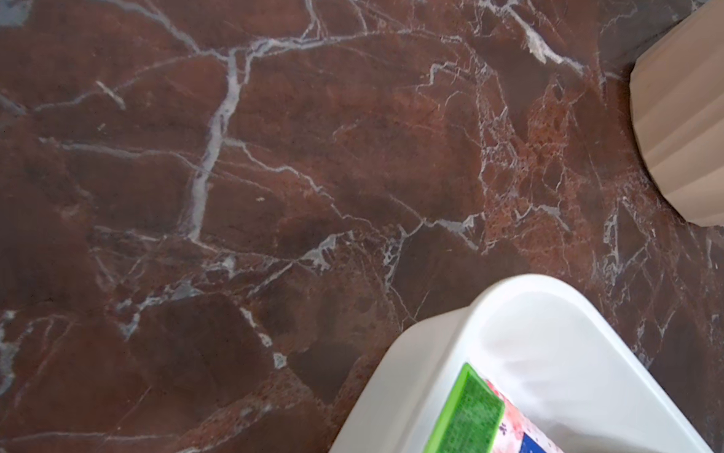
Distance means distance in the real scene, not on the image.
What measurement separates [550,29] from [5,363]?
0.370 meters

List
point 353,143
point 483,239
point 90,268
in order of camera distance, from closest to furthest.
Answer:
point 90,268 < point 353,143 < point 483,239

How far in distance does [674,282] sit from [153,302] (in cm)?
37.9

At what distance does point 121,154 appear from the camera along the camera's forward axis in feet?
0.493

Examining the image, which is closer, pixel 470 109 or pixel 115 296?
pixel 115 296

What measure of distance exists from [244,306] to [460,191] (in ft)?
0.443

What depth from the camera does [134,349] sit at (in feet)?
0.445

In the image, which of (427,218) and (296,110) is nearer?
(296,110)

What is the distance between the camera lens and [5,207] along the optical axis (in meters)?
0.128

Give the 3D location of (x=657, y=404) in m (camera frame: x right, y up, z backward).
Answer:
(0.125, -0.071, -0.174)

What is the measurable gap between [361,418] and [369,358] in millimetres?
33

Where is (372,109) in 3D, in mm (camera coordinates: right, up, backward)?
(5, 55, -218)

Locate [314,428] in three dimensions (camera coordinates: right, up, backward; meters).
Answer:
(-0.019, -0.076, -0.160)

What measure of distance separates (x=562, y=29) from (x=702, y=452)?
282mm

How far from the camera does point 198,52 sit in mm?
176

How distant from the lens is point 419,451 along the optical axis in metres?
0.114

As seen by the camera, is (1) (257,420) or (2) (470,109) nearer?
(1) (257,420)

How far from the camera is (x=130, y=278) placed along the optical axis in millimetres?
141

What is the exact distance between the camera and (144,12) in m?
0.169

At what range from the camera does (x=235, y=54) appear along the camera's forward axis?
7.29 inches

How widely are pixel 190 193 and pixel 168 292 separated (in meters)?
0.037

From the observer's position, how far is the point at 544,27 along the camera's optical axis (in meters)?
0.325

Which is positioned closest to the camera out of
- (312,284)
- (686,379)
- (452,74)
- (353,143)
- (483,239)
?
(312,284)
